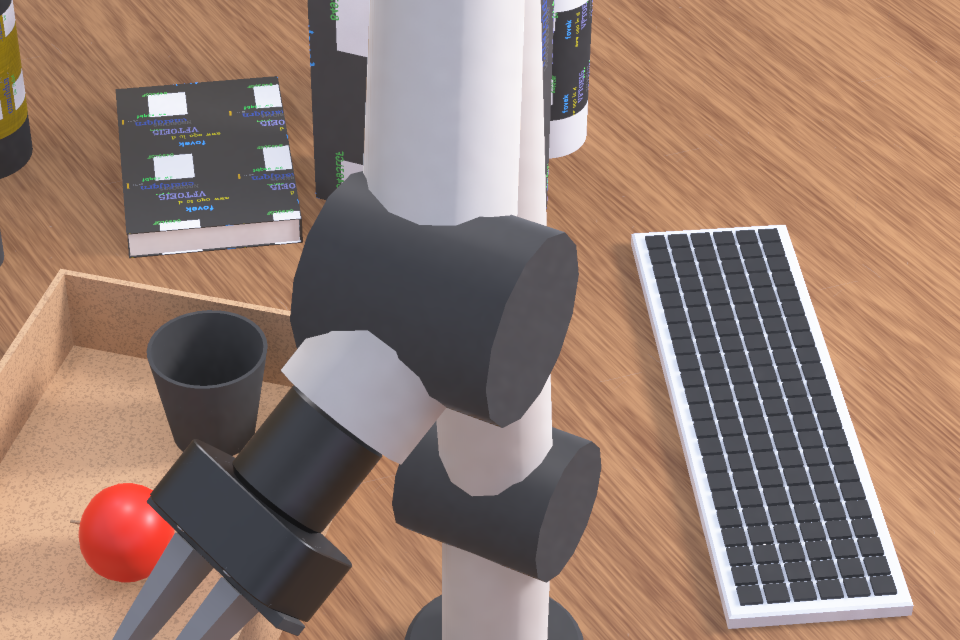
Operator: Distance of the cup at (207, 362) from the lens (m)?
Robot: 1.79
Operator: Please report the distance between the lens and the book at (206, 167). Measure in m.
Robot: 2.01
Operator: In this picture, how far from the camera is the point at (950, 178) (m)?
Robot: 2.05
Operator: How far is the keyboard at (766, 431) from me, looking through this camera (m)?
Robot: 1.78
Operator: Estimate how far from the lens the point at (662, 377) is. Measure in m.
Robot: 1.85
